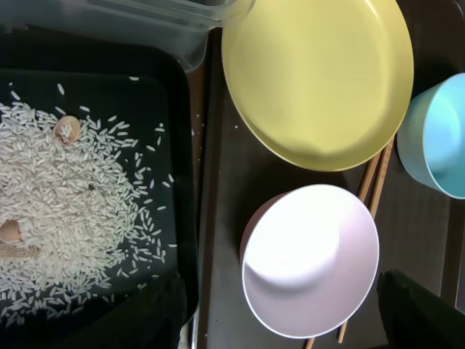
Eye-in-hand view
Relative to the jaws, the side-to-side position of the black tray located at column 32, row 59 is one hundred fifty millimetres to the left.
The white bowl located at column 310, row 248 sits one hundred ninety-five millimetres from the gripper's fingertips.
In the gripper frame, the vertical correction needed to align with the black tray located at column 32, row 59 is fifty-two millimetres up.
